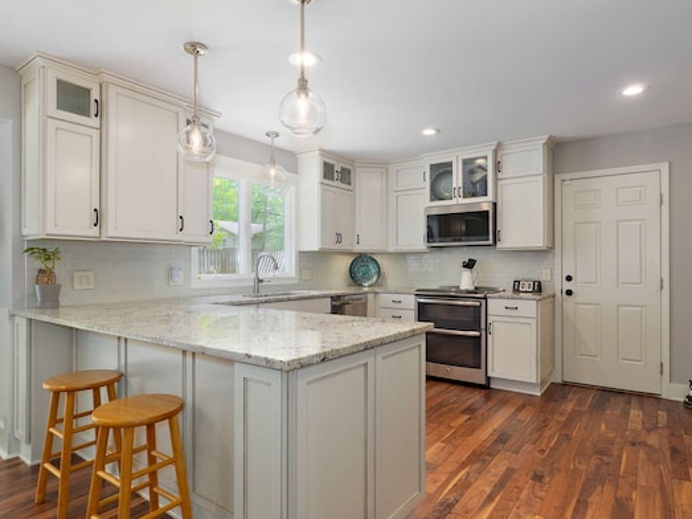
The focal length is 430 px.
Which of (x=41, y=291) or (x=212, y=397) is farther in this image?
(x=41, y=291)

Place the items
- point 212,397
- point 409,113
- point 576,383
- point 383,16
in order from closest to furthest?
point 212,397 < point 383,16 < point 409,113 < point 576,383

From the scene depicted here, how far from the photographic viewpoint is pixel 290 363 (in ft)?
4.07

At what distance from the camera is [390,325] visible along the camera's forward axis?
188 centimetres

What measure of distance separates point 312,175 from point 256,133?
32.6 inches

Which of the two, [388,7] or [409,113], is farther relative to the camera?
[409,113]

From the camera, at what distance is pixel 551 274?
4.23 metres

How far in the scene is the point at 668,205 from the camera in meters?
3.65

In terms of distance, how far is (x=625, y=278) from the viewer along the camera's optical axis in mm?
3839

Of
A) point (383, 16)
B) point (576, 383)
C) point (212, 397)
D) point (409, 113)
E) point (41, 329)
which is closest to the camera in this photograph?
point (212, 397)

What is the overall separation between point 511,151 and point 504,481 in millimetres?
3044

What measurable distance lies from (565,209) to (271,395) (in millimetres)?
3826

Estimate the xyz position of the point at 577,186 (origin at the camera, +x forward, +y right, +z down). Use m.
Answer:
(4.09, 2.25, -0.71)

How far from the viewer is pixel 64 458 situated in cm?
199

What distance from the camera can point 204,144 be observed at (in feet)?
7.68

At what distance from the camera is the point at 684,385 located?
3551 mm

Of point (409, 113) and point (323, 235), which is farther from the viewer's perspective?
point (323, 235)

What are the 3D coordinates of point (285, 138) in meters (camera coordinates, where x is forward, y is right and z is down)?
(4.20, -0.58, -1.16)

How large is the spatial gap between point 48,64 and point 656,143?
15.1ft

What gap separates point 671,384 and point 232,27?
4.33 metres

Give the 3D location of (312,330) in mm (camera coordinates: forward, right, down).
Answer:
(1783, -134, 293)

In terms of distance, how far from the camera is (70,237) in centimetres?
266

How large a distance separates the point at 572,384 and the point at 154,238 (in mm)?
3926
